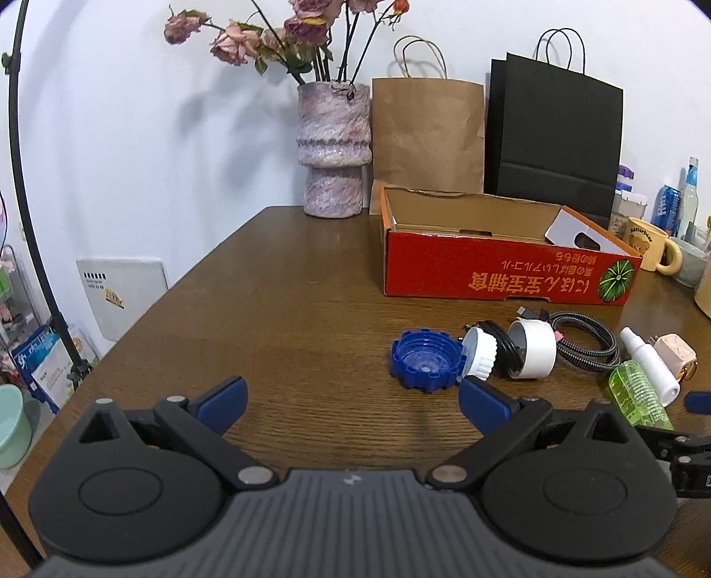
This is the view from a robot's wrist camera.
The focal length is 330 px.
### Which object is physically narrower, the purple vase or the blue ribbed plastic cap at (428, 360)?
The blue ribbed plastic cap.

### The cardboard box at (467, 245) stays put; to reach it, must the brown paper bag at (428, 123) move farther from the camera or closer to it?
Closer.

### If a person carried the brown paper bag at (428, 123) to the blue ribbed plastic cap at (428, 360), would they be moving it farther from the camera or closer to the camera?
Closer.

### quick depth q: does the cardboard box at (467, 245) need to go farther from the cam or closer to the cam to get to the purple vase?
Farther.

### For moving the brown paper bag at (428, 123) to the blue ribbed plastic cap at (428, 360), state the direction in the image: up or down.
Down.

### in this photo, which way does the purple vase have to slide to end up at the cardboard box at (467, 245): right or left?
Right.

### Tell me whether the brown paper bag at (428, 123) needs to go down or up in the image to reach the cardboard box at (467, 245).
Down.

